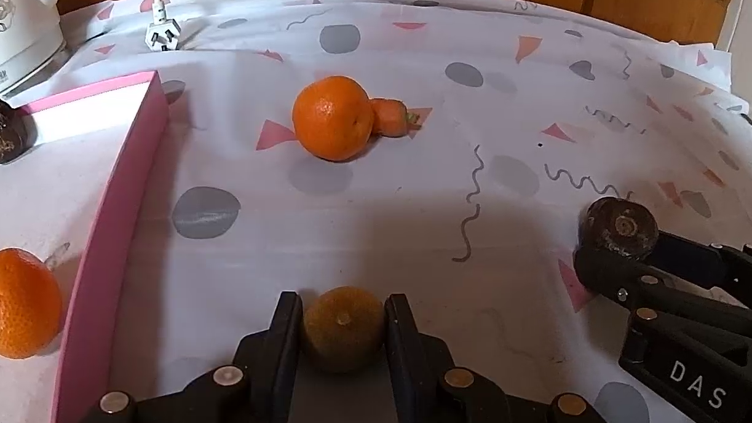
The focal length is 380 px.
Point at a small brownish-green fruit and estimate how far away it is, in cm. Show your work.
Position in the image: (342, 329)
Opposite edges: (343, 286), (343, 374)
Apparent span = 374 − 286 = 88 px
True span ≈ 2.6 cm
Depth = focal length × true span / apparent span = 380 × 2.6 / 88 = 11.2 cm
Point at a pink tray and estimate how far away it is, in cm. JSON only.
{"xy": [117, 208], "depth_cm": 12.7}
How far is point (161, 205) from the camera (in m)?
0.154
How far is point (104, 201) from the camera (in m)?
0.114
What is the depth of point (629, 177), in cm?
19.3
